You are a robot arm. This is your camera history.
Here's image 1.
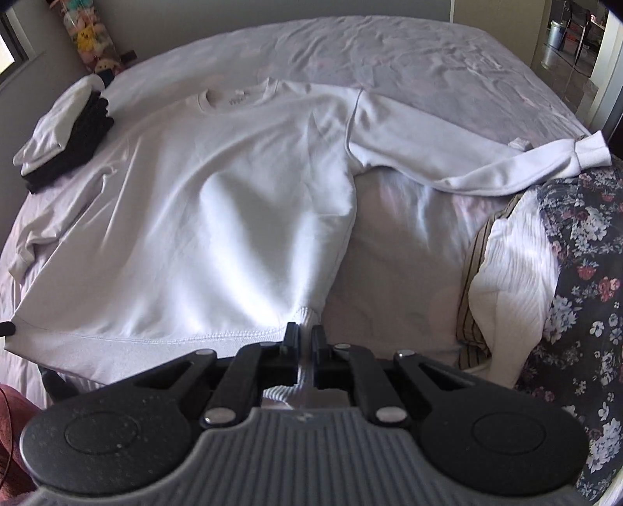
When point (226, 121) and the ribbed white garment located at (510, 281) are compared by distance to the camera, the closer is the ribbed white garment located at (510, 281).
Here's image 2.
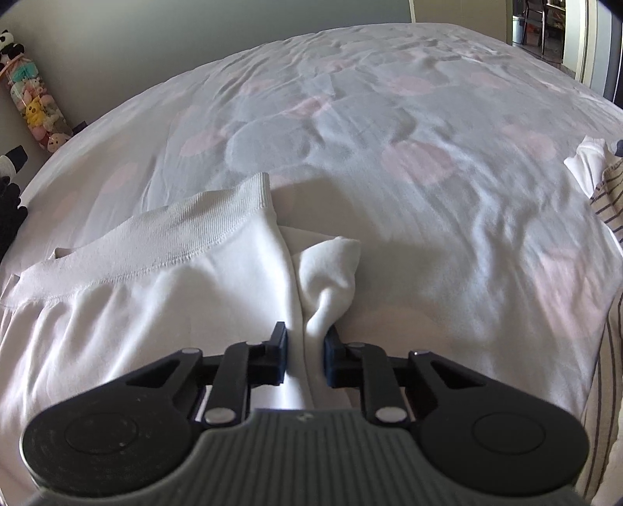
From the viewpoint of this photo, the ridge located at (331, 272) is 0.146 m away.
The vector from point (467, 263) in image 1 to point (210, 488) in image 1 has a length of 0.376 m.
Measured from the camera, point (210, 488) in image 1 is 0.035 m away.
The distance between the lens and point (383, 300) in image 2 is 0.172 m.
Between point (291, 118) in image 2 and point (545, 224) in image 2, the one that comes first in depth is point (545, 224) in image 2.
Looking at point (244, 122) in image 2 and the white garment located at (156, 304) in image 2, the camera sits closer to the white garment located at (156, 304) in image 2.
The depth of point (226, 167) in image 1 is 0.471 m.
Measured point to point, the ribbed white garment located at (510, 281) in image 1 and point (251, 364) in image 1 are 0.317 m apart.
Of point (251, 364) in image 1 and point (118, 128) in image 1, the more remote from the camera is point (118, 128) in image 1.
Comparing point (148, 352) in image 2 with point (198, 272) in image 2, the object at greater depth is point (198, 272) in image 2.
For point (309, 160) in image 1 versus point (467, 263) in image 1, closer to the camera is point (467, 263) in image 1.
